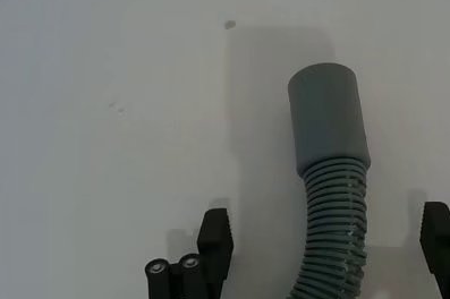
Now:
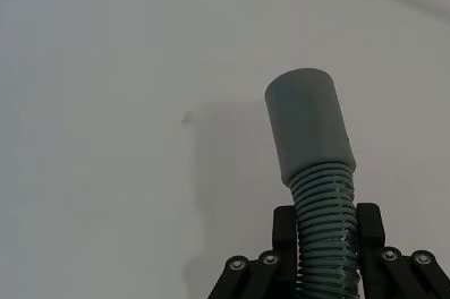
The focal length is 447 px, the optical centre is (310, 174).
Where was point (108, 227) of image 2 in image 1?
[141, 140]
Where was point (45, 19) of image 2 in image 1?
out of view
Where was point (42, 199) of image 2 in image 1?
[63, 111]
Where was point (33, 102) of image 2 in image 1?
out of view
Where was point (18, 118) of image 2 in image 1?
[27, 16]
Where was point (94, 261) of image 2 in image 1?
[128, 180]
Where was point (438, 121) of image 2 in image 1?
out of view
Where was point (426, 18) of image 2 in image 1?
out of view
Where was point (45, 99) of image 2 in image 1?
out of view
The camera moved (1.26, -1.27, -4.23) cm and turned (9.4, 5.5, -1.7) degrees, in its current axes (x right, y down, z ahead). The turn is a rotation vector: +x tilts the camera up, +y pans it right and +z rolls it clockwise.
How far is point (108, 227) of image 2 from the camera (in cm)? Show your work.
In image 1: (141, 140)
Lens distortion: small
Without the rotation = (141, 140) rotated by (-9.4, -5.5, 1.7) degrees = (90, 208)
Parallax in y = 208 - 227 = -19 px
Pixels from centre = 208 - 174 = 34 px
Depth = (focal length × move down - pixels from centre × move ahead) / parallax = (447 × (-1.27) - 34 × (-4.23)) / (-19) = (-567.69 - (-143.82)) / (-19) = -423.87 / (-19) = 22.3 cm
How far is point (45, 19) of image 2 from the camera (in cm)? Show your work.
In image 1: out of view, so can't triangulate
Estimated depth ≈ 26.3 cm
